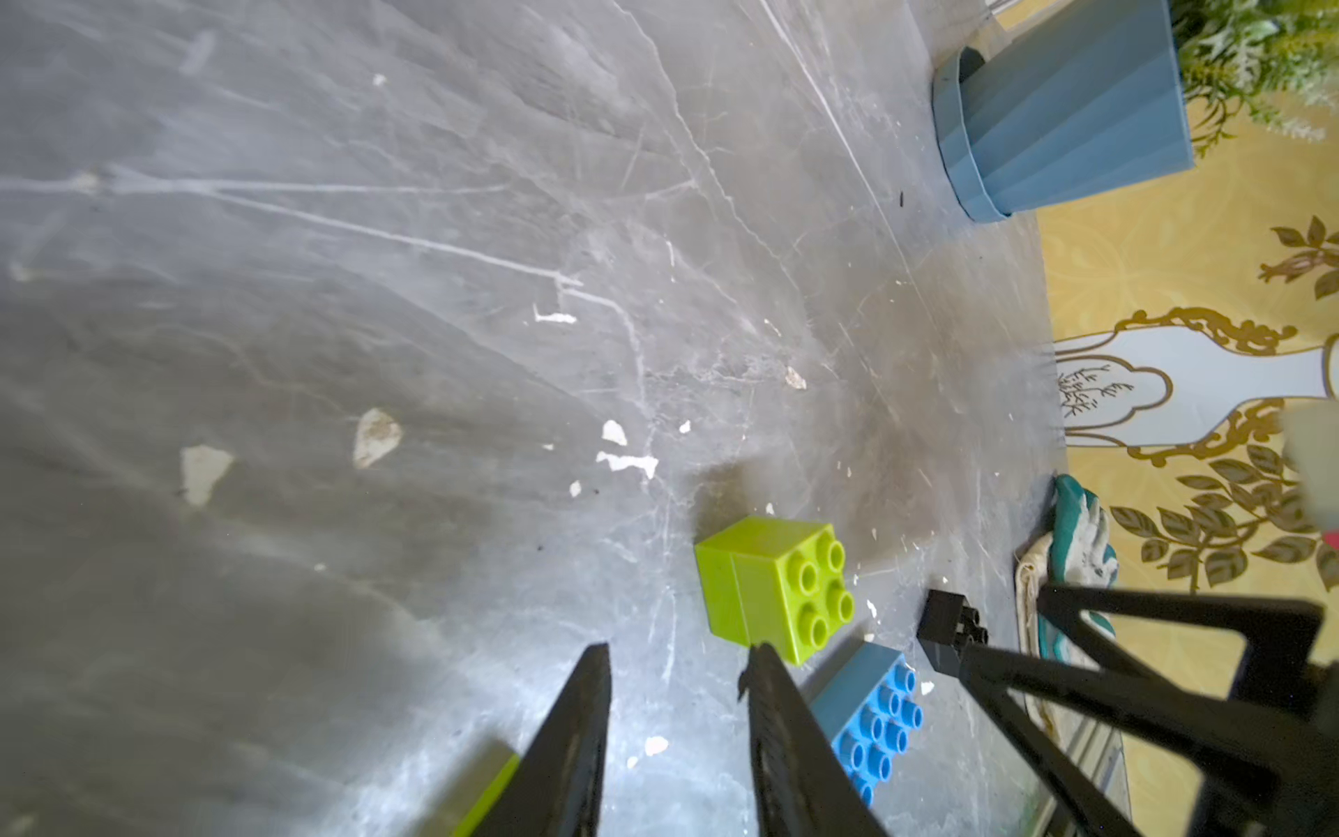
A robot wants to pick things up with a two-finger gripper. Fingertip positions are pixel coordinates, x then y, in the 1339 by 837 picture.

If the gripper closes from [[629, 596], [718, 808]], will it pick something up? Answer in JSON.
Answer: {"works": false, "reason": "misses"}

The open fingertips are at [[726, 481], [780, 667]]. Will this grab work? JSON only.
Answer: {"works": true}

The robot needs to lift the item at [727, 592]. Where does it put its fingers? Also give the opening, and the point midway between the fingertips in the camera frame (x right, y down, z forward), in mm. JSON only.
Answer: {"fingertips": [[719, 499], [780, 651]], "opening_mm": 60, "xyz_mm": [28, 57, 166]}

